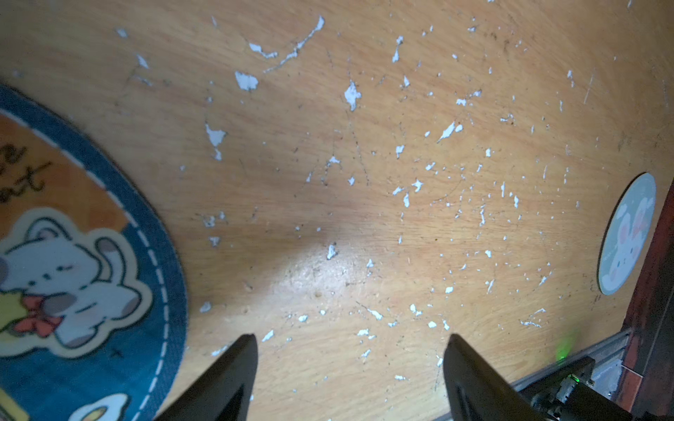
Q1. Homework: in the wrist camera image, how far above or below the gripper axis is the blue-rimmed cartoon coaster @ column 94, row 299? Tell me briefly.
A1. That's 20 mm up, gripper frame.

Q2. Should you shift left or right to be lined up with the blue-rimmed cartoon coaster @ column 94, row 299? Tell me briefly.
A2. Left for the blue-rimmed cartoon coaster @ column 94, row 299.

